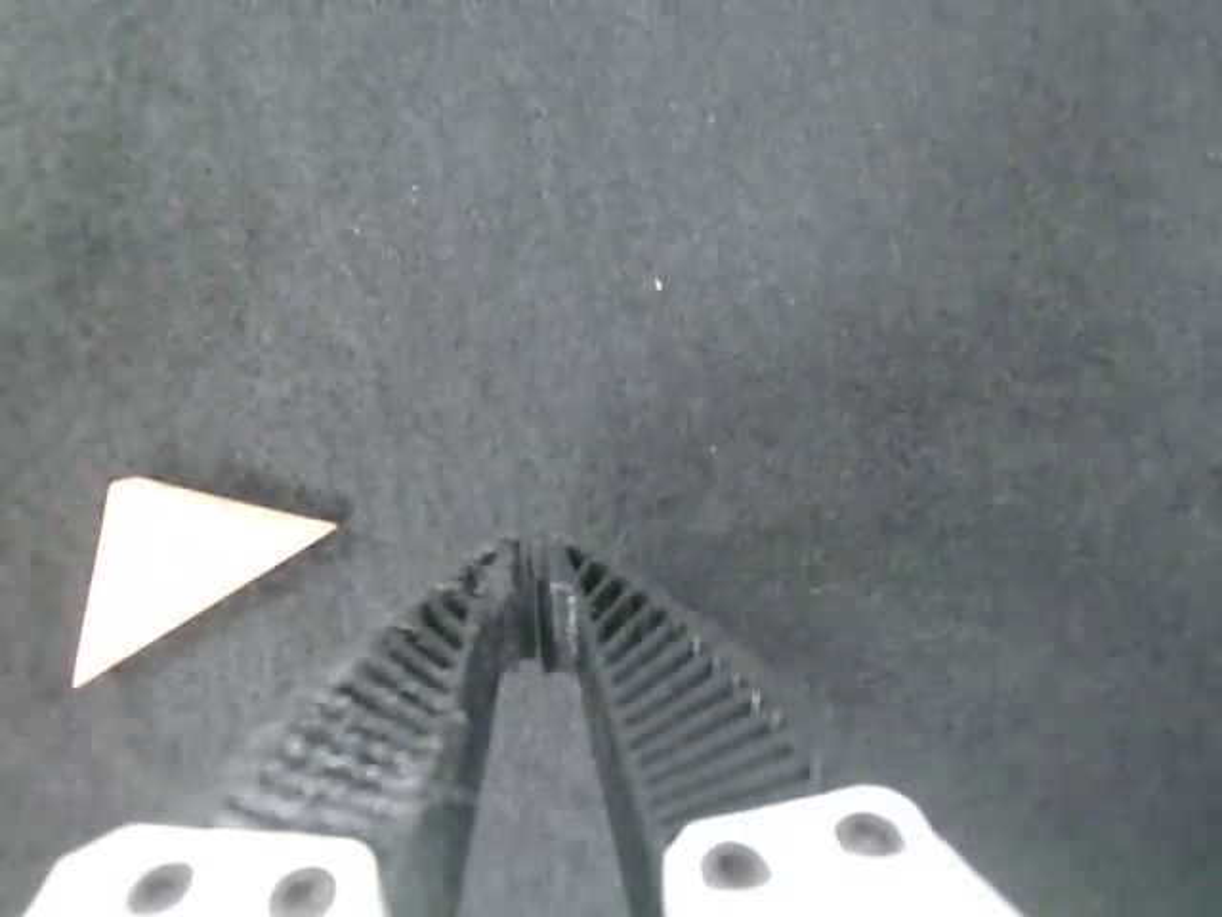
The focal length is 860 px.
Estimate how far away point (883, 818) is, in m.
0.077
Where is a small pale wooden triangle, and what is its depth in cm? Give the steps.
Location: (180, 549)
Endpoints: (126, 478), (206, 609)
Size in pixels = √((206 − 126)² + (609 − 478)²) = 153 px
True size ≈ 2.4 cm
Distance from the camera = focal length × true size / size in pixels = 860 × 2.4 / 153 = 13.5 cm
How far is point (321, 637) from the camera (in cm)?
14.6
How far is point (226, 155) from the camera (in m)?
0.145
